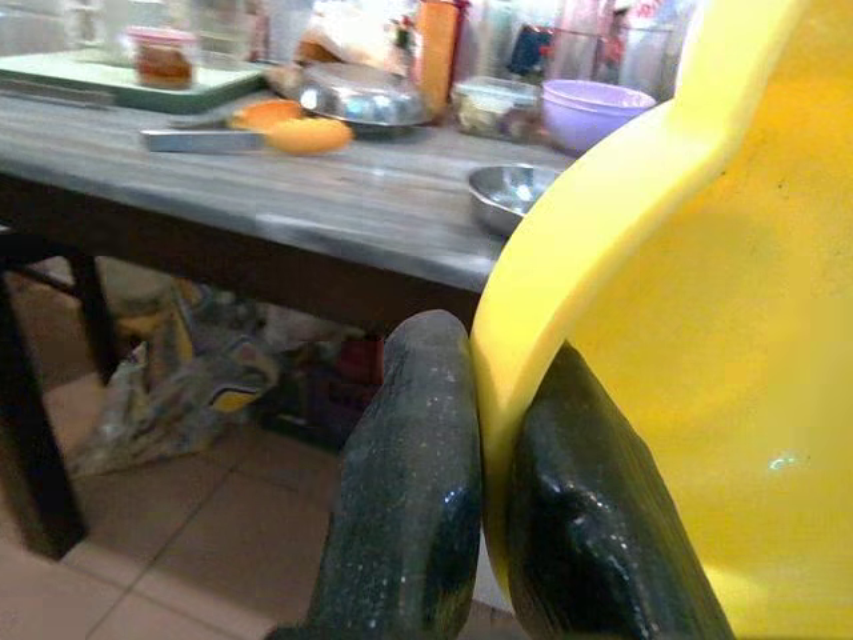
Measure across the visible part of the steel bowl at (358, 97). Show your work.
True size: about 14.6 cm
Edges: (303, 84), (426, 115)
Size in pixels = sqrt((426 - 303)^2 + (115 - 84)^2) = 127 px
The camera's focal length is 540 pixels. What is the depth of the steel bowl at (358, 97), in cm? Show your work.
Distance = focal length * true size / size in pixels = 540 * 14.6 / 127 = 62.1 cm
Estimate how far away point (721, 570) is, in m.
0.14
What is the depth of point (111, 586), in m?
0.84
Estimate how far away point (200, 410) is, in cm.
98.5
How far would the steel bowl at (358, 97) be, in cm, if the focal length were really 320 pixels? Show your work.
Distance = focal length * true size / size in pixels = 320 * 14.6 / 127 = 36.8 cm
